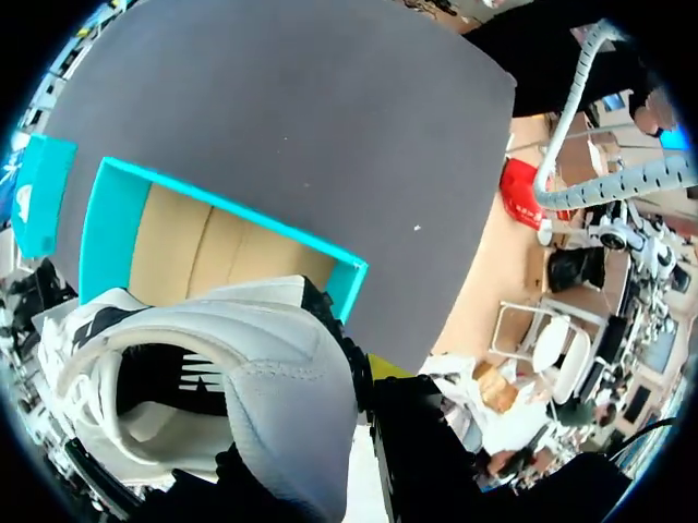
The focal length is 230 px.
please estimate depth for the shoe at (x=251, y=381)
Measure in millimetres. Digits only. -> 60
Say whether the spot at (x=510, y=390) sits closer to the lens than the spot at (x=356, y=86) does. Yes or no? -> No.
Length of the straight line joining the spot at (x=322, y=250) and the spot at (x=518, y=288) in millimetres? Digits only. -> 1736
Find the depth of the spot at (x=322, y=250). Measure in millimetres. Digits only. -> 207
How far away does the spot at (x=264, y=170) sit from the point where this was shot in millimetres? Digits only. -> 311
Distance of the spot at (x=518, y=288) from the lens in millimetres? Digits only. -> 1359
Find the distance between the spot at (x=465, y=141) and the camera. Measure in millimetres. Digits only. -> 353
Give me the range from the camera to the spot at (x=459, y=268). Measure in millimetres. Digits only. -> 390
